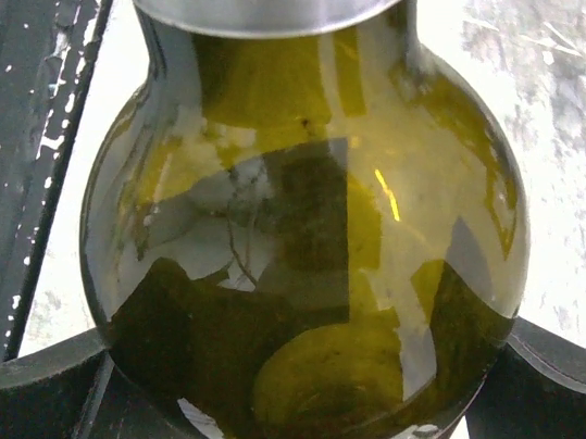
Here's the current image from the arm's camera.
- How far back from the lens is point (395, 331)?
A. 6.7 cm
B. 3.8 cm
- A. 6.7 cm
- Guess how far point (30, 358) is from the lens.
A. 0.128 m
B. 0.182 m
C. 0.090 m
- C. 0.090 m
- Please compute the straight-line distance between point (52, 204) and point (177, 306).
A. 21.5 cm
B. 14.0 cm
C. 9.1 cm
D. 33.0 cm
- A. 21.5 cm
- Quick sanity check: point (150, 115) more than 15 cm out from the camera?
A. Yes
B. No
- B. No
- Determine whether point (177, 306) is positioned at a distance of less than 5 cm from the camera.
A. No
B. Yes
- A. No
